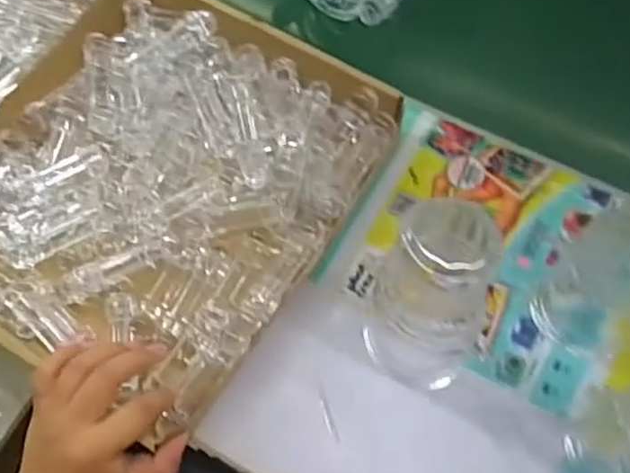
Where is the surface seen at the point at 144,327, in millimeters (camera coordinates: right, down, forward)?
(-127, 68, 485)

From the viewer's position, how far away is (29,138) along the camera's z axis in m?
0.55

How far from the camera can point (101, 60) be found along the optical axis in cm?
56.7

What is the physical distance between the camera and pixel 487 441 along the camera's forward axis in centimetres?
46.4

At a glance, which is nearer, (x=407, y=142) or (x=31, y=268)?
(x=31, y=268)

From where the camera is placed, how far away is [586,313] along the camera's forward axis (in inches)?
18.15

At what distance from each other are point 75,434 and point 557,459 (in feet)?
1.06

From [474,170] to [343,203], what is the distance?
12.0 centimetres

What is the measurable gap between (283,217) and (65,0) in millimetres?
301

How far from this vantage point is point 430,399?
1.537 ft

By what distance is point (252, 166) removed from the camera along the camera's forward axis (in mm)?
521

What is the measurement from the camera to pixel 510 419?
469 millimetres

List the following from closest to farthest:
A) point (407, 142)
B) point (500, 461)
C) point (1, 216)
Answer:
point (500, 461)
point (1, 216)
point (407, 142)

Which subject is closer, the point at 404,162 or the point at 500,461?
the point at 500,461

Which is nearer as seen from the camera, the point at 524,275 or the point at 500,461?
the point at 500,461

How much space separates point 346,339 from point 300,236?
8.5 cm

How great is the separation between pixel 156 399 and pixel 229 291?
11.1 cm

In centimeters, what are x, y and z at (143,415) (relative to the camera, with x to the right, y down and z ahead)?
(-10.8, 11.3, 40.8)

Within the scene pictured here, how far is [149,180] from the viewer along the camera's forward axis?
1.717 feet

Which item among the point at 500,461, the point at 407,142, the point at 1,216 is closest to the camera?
the point at 500,461

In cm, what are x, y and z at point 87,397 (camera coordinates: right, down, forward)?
(-14.2, 10.0, 40.4)

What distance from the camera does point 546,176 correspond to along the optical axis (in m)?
0.54

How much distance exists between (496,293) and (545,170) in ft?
0.37
